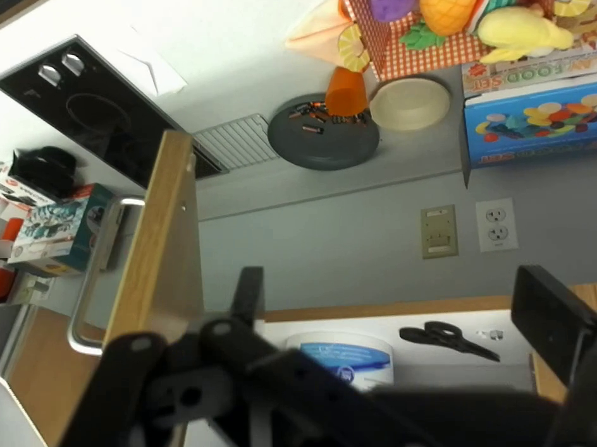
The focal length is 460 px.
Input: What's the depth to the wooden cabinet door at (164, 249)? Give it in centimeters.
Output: approximately 27.1 cm
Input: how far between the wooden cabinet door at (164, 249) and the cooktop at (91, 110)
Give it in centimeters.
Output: approximately 99.0 cm
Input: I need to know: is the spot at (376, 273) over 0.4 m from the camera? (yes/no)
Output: yes
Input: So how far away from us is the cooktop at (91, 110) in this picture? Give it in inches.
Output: approximately 44.0 in
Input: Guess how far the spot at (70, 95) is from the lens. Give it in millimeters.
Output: approximately 1077 mm
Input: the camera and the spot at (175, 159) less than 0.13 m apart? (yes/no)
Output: no
